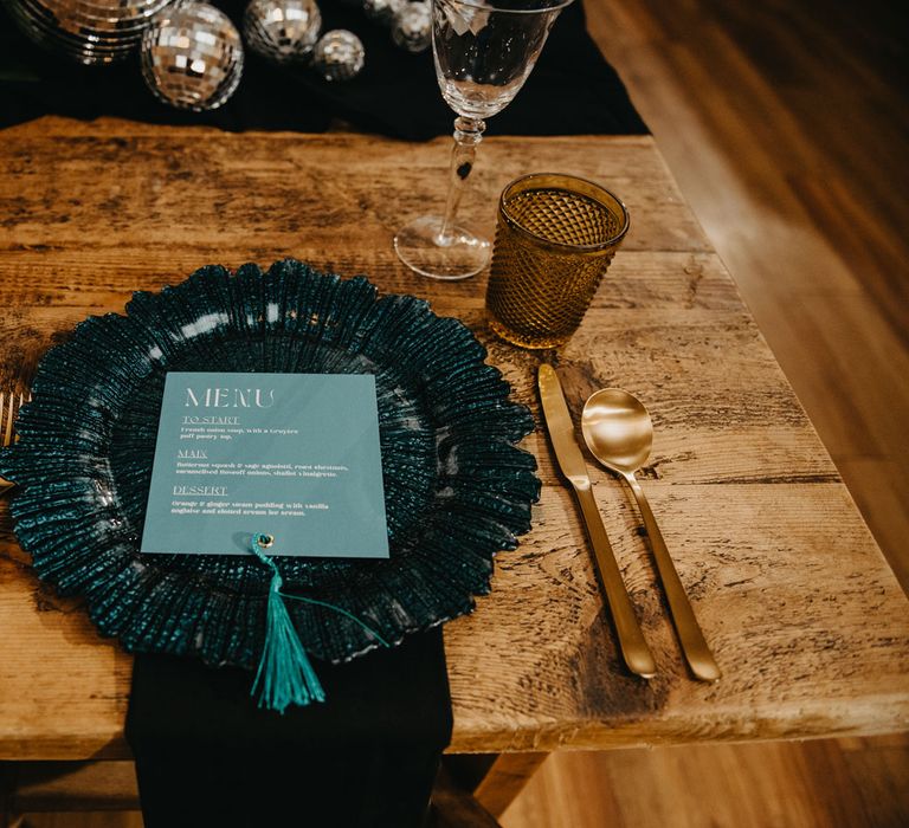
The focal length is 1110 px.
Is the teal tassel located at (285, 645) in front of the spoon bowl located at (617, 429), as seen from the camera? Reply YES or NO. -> YES
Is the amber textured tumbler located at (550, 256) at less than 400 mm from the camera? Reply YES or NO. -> NO
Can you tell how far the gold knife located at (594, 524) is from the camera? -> About 632 mm
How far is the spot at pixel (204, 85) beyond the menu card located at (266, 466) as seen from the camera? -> About 238 mm
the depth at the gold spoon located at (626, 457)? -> About 669 mm
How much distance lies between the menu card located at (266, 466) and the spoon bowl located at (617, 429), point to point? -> About 213 mm
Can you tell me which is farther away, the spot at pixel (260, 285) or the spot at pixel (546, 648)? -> The spot at pixel (260, 285)
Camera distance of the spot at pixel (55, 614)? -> About 572 mm
